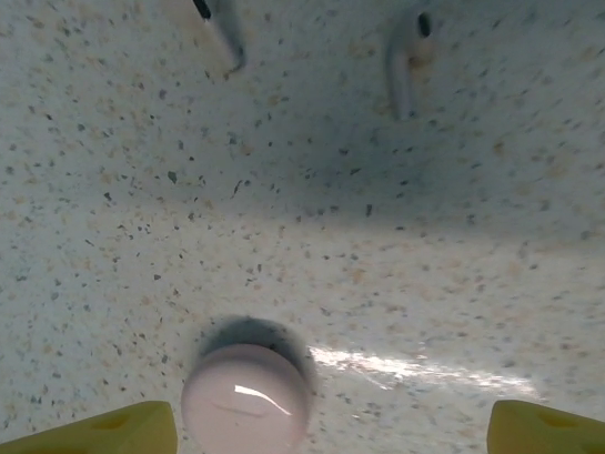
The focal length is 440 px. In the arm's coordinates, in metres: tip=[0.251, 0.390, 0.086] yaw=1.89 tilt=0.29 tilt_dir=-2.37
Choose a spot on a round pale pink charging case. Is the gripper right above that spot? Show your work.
Round pale pink charging case: at (245, 404)
Going straight down, the gripper lands at: (355, 317)
Offset right in the image: about -0.037 m
Offset up in the image: about -0.027 m
Image right, in the arm's axes = (cos(yaw), sin(yaw)) = (cos(1.89), sin(1.89)) = (-0.314, 0.949)
Image up, in the arm's axes = (-sin(yaw), cos(yaw)) = (-0.949, -0.314)
Move = offset right * image right + offset up * image up = -0.037 * (-0.314, 0.949) + (-0.027) * (-0.949, -0.314) = (0.037, -0.027) m
New position = tip + move = (0.251, 0.390) + (0.037, -0.027) = (0.288, 0.363) m
Length of the move = sqrt(0.037^2 + (-0.027)^2) = 0.046 m
Lined up (within 0.02 m)? 0.046 >= 0.02, so no
